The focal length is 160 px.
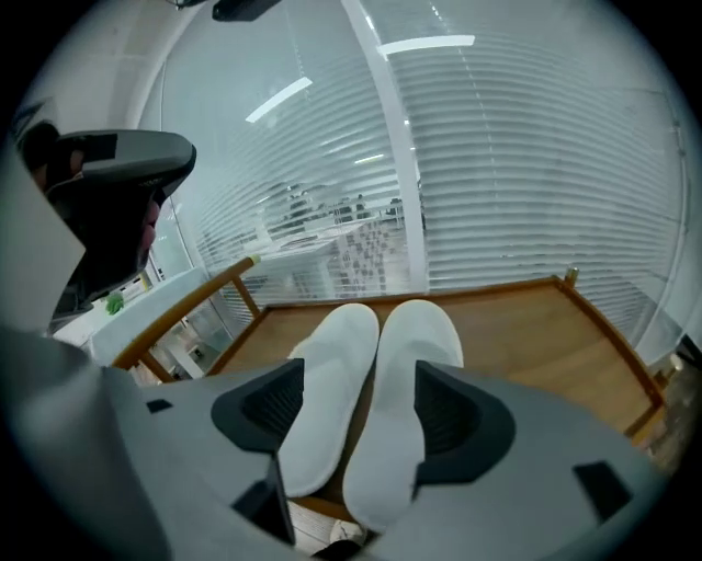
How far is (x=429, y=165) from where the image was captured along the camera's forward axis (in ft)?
0.829

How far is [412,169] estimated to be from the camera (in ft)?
0.826

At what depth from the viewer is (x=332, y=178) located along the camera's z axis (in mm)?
325

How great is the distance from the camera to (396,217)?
0.323 metres

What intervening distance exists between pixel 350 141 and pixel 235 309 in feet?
3.024

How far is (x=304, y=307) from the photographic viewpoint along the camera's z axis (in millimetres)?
326

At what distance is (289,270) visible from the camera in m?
0.496

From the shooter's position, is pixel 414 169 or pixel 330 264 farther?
pixel 330 264

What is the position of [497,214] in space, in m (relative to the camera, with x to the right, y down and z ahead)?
(0.272, -0.124, 0.247)

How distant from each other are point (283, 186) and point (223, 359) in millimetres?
406

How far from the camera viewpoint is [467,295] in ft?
0.786

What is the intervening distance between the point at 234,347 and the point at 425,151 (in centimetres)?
50.1

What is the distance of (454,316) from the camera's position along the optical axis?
8.61 inches

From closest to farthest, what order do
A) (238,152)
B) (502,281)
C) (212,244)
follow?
(502,281) → (238,152) → (212,244)

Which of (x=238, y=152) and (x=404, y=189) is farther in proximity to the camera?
(x=238, y=152)

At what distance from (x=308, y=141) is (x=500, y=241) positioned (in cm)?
46.0

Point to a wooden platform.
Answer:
(527, 329)

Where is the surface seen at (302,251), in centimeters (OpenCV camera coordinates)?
(-14.8, -7.6, 44.5)
